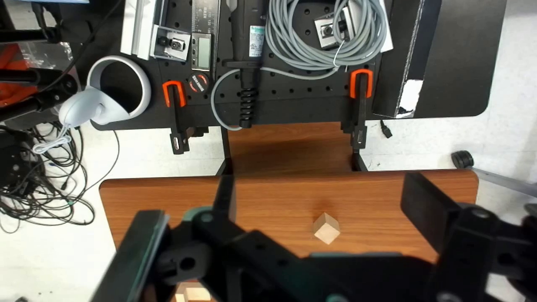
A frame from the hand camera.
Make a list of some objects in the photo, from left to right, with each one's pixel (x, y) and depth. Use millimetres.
tangled black cable: [40, 197]; 1467 mm
metal bracket: [167, 43]; 447 mm
orange black clamp: [182, 102]; 477 mm
black power tool: [248, 17]; 409 mm
wooden cube: [326, 228]; 462 mm
metal bracket: [348, 25]; 402 mm
orange black clamp: [354, 75]; 435 mm
coiled gray cable: [370, 37]; 411 mm
black rubber foot: [461, 159]; 1138 mm

